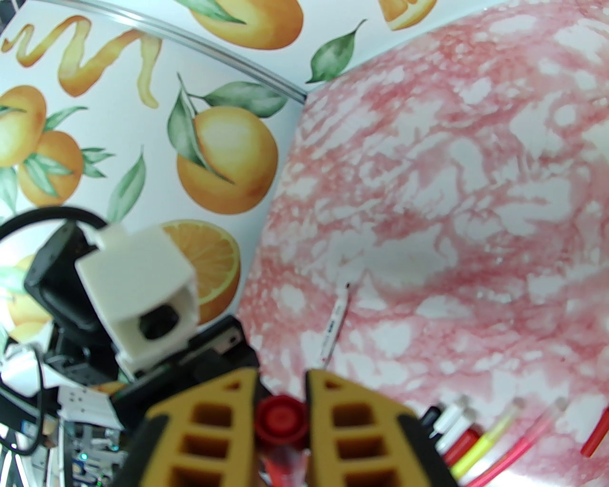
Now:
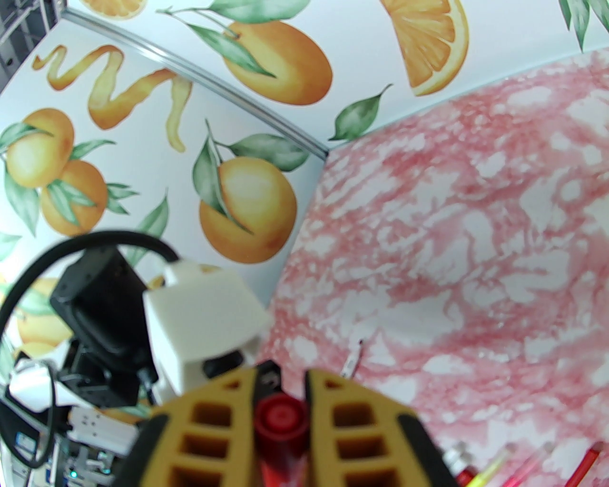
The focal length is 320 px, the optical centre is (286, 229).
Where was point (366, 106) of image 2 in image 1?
[341, 45]
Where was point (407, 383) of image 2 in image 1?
[400, 329]
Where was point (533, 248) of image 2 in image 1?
[529, 176]
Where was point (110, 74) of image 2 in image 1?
[78, 42]
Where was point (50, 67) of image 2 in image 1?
[18, 47]
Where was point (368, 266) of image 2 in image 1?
[352, 204]
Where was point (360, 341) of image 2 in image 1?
[348, 285]
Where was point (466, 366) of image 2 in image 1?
[464, 308]
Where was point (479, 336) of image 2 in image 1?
[476, 274]
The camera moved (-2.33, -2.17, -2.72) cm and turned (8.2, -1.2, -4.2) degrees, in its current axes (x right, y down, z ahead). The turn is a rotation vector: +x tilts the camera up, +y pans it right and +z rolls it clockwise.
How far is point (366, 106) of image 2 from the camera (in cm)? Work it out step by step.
Match in image 1: (341, 45)
Lens distortion: too large to triangulate
Depth by eye ≈ 65.9 cm
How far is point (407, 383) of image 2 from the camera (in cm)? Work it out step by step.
Match in image 1: (400, 329)
Lens distortion: too large to triangulate
Depth by eye ≈ 32.7 cm
